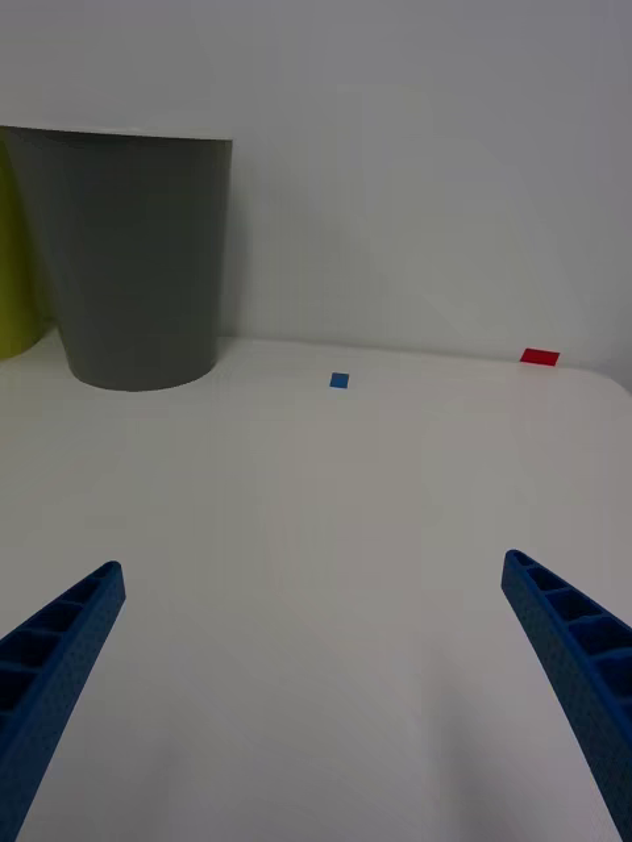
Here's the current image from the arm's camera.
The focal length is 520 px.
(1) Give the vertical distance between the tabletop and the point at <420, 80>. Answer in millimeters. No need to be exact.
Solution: 292 mm.
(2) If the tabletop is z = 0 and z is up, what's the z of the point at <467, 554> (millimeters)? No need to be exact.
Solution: 0 mm.
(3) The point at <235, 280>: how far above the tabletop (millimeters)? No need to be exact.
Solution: 73 mm.
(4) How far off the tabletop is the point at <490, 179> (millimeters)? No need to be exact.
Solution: 208 mm.
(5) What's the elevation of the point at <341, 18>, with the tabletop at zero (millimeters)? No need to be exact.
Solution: 338 mm.
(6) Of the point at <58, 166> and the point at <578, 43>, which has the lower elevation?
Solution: The point at <58, 166>.
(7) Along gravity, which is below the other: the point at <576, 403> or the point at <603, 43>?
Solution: The point at <576, 403>.
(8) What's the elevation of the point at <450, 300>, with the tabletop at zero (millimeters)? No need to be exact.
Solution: 72 mm.
